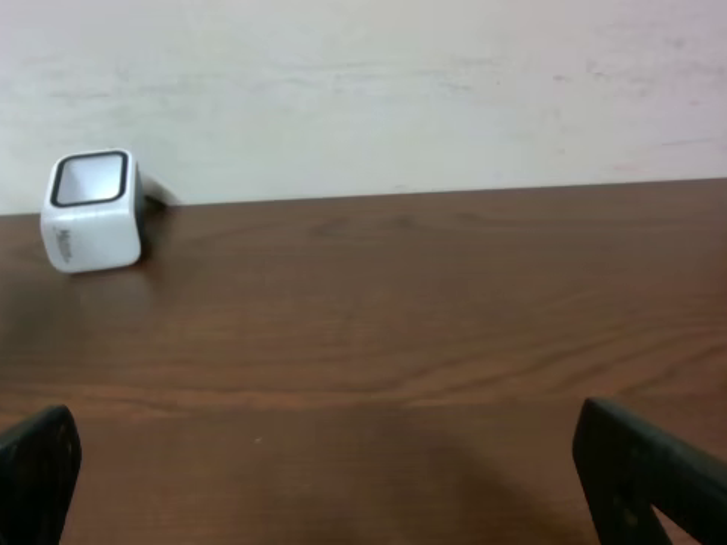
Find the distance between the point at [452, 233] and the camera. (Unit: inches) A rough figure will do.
20
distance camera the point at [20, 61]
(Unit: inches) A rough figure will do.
19
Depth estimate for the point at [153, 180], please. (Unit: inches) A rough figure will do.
23
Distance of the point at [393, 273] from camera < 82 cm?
Yes.
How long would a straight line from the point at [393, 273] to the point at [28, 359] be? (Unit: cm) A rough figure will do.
31
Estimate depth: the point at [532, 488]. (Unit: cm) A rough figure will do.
27
